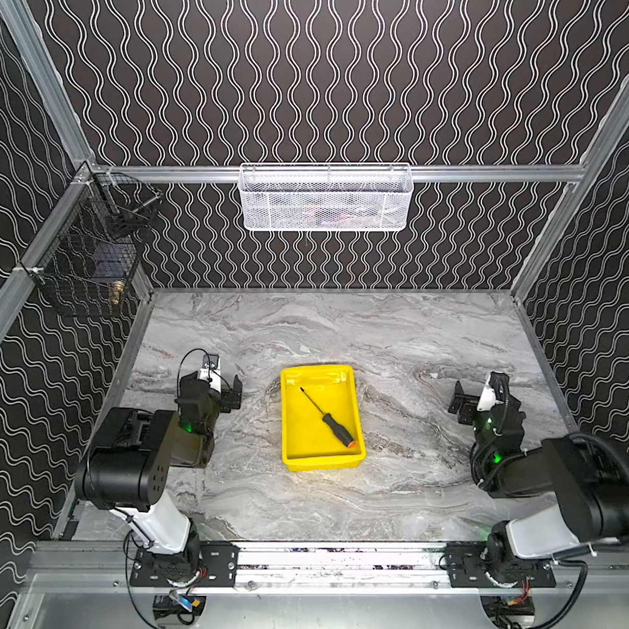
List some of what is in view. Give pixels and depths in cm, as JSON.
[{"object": "red black handled screwdriver", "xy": [337, 430], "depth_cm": 91.8}, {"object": "yellow plastic bin", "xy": [321, 423], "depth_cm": 94.4}]
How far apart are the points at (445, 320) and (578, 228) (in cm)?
40.1
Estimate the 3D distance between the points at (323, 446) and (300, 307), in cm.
44.8
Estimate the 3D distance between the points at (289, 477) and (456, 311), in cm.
69.8
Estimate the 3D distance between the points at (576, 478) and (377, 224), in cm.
64.7
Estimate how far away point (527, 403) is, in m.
0.99
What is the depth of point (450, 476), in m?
0.87
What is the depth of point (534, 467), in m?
0.59
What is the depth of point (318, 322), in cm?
115.7
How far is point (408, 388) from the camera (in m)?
1.01
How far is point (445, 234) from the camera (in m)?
1.12
